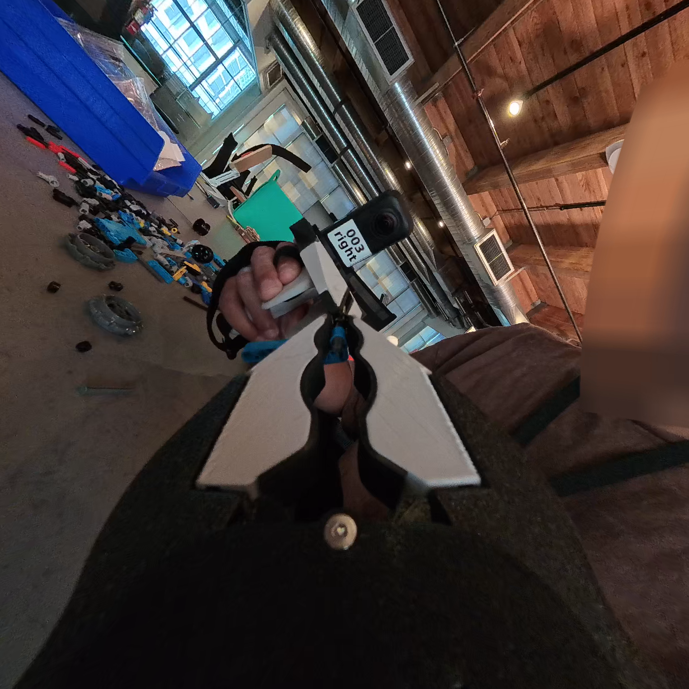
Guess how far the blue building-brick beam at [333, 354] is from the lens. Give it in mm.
133 mm

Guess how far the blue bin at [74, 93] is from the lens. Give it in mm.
396 mm

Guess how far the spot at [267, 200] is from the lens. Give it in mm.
1382 mm

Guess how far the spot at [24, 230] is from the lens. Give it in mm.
226 mm

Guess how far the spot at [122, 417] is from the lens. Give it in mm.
186 mm

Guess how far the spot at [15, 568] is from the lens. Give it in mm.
108 mm

